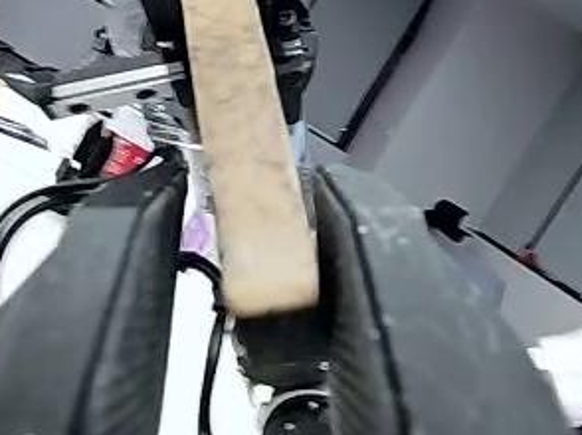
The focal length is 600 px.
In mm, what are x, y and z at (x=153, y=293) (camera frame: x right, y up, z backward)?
(-17, -9, -74)

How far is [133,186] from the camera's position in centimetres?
8.5

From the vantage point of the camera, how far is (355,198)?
0.083 metres

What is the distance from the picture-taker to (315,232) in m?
0.090

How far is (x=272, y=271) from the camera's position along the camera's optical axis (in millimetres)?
85

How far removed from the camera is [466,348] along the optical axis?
0.060 meters

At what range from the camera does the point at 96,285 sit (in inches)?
2.55

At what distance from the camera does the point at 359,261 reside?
7.2 centimetres

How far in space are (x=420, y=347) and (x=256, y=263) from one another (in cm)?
3.1

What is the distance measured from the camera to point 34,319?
0.199 feet

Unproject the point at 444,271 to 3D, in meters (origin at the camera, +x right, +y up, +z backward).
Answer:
(0.017, -0.006, -0.069)

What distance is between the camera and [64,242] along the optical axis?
0.070 m

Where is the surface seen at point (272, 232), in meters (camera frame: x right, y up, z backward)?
(-0.003, -0.002, -0.088)
